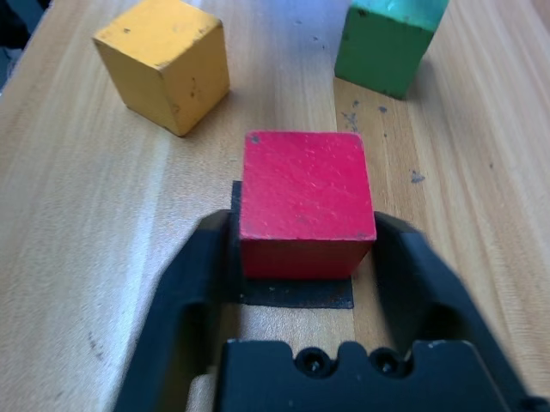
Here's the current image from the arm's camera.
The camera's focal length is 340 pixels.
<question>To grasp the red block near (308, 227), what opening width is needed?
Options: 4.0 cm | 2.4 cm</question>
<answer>4.0 cm</answer>
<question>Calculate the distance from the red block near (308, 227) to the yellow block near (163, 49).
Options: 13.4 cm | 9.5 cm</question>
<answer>9.5 cm</answer>
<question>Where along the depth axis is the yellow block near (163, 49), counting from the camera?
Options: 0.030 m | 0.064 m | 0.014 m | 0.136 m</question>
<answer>0.136 m</answer>
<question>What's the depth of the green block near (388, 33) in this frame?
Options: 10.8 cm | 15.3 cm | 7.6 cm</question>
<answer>15.3 cm</answer>
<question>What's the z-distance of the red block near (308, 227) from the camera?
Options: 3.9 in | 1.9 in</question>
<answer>3.9 in</answer>
